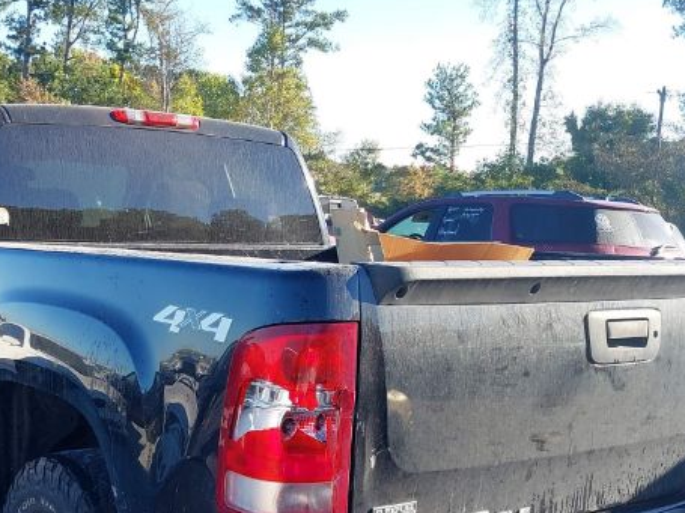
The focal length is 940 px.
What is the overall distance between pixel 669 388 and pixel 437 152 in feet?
127

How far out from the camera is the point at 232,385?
2109 mm

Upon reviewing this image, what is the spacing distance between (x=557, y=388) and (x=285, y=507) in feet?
2.76

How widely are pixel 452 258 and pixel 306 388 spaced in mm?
1351

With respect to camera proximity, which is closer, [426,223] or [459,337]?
[459,337]

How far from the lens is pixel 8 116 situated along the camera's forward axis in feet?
12.1

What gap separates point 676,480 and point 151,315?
168cm

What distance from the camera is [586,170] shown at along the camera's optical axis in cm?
3179

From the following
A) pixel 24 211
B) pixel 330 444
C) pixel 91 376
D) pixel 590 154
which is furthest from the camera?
pixel 590 154

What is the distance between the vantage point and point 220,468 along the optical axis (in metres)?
2.13

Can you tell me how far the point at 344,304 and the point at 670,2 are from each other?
1898 inches

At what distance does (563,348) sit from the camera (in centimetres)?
250

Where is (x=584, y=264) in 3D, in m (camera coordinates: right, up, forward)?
(0.67, -0.03, 2.67)

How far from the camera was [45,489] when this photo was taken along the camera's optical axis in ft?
8.84

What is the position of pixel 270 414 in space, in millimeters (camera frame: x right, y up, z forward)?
(-160, -352, 2068)

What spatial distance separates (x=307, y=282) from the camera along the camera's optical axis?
209cm

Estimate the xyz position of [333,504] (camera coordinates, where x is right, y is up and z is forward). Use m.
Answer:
(-0.02, -0.57, 2.11)

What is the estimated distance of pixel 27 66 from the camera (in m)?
52.1

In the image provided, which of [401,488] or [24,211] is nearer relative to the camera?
[401,488]

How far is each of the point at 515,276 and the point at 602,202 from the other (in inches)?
309

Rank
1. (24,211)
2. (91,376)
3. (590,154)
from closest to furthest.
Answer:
(91,376) → (24,211) → (590,154)

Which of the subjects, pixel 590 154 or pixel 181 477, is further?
pixel 590 154

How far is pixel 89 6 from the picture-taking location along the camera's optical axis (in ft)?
176
